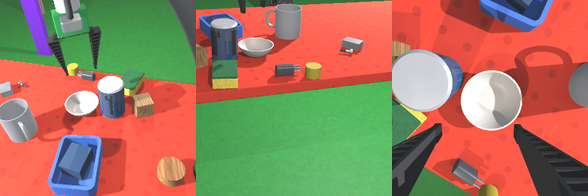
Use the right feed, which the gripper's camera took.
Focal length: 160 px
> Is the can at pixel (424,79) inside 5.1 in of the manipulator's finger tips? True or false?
true
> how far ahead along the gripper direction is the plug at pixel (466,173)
115 mm
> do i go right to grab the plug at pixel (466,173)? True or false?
false
